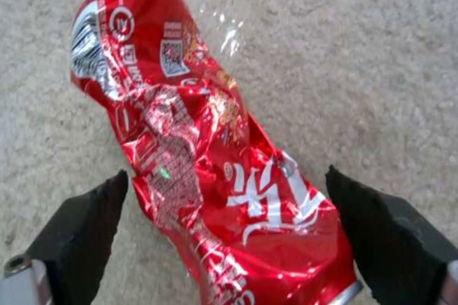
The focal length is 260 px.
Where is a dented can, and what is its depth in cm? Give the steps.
Location: (249, 206)
Opposite edges: (138, 199), (264, 132)
Size in pixels = sqrt((264 - 138)**2 + (199 - 132)**2) = 143 px
Physical size ~ 5.8 cm
Distance = focal length * physical size / size in pixels = 260 * 5.8 / 143 = 10.5 cm
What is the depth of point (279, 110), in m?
0.142
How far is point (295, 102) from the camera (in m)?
0.141
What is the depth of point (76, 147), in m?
0.155
